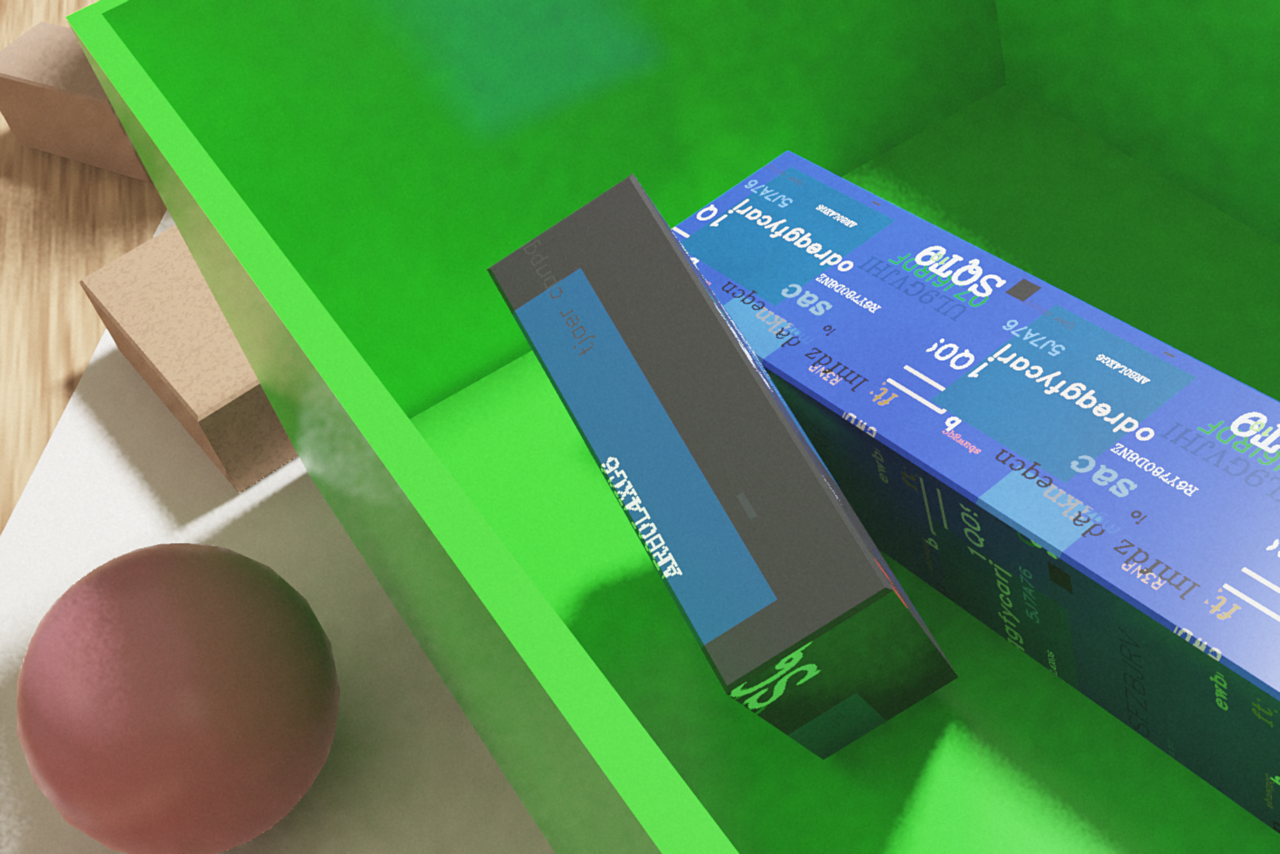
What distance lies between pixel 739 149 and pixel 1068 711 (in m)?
0.16

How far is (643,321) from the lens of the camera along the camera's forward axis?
0.895ft

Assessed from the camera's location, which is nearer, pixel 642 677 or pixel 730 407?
pixel 730 407

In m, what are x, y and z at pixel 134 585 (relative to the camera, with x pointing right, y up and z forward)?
(-0.087, -0.027, 0.311)

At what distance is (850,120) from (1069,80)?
51mm

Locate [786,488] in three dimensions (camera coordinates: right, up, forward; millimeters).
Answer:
(21, -9, 258)

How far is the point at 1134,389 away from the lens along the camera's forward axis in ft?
1.01

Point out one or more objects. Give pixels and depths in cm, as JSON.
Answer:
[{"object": "ball", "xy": [177, 700], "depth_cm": 30.1}]

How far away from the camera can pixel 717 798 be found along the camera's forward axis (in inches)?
12.38

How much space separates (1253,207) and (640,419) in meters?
0.18

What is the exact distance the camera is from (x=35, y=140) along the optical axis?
21.70 inches

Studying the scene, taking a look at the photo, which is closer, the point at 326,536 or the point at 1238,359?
the point at 1238,359

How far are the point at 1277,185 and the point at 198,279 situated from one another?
246mm

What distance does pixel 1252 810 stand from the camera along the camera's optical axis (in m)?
0.28

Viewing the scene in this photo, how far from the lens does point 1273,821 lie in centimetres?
28.1

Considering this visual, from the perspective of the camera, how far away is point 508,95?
1.247 feet

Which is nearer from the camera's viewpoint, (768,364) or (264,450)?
(768,364)

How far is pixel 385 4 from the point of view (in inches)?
14.02
